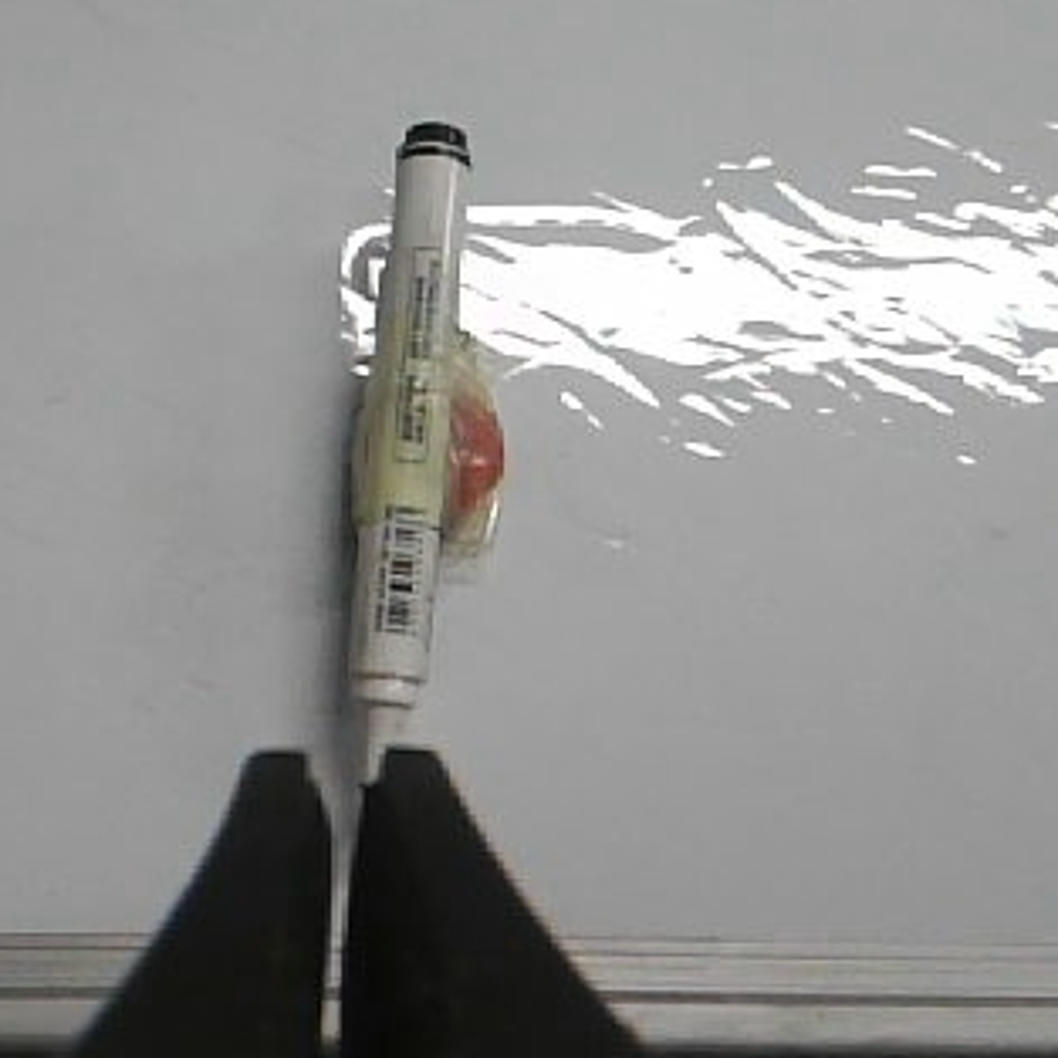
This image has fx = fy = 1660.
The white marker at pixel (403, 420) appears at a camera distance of 31 cm.
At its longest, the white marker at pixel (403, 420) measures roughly 12 cm.
